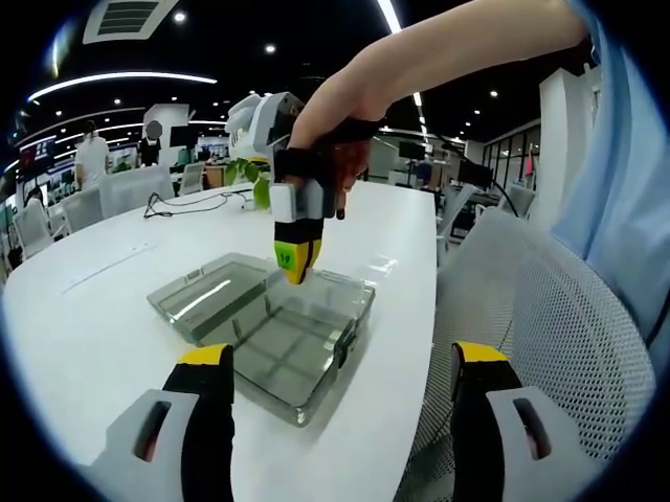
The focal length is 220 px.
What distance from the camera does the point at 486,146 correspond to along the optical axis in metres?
4.85

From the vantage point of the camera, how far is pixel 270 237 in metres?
0.48

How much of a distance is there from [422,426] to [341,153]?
256 mm

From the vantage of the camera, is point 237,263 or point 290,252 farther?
point 237,263

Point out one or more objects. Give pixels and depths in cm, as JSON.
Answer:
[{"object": "box", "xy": [263, 323], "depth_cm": 23.0}]

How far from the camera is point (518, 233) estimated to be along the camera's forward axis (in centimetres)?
22.0

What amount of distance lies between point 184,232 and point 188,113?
561.9 centimetres

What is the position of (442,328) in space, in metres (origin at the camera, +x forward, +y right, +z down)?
(0.256, 0.134, 0.104)

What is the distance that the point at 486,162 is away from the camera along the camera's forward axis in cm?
491.6

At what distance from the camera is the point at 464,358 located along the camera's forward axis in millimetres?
83

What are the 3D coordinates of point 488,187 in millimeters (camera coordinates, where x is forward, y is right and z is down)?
(2728, 2257, -951)

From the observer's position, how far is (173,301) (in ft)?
0.65

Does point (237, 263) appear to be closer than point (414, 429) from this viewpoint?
No

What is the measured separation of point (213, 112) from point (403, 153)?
15.741ft

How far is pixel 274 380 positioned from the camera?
165mm

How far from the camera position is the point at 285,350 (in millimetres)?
199

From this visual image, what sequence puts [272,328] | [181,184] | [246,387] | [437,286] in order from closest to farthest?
[246,387], [272,328], [437,286], [181,184]

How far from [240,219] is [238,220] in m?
0.01
